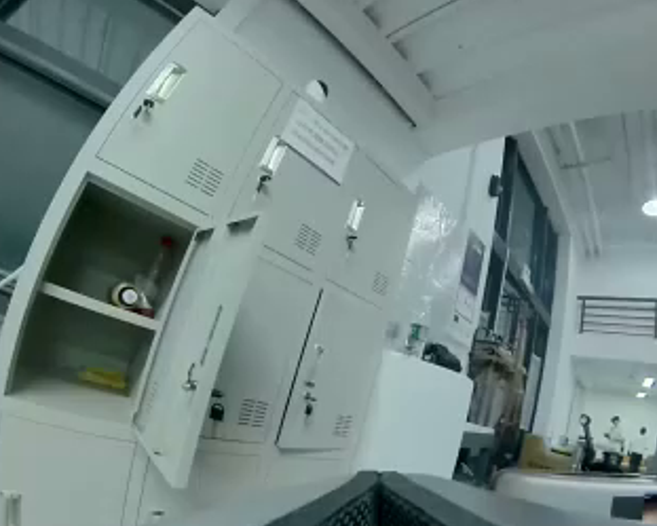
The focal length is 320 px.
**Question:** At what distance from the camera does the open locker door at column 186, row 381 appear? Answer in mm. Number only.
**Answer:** 445

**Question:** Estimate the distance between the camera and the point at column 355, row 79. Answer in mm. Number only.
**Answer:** 1675

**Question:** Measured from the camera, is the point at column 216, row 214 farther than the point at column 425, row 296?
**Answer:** no

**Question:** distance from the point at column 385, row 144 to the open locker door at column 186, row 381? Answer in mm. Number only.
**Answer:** 1683

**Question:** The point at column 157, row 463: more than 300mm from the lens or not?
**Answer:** yes

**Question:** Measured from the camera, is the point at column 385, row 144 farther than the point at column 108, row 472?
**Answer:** yes

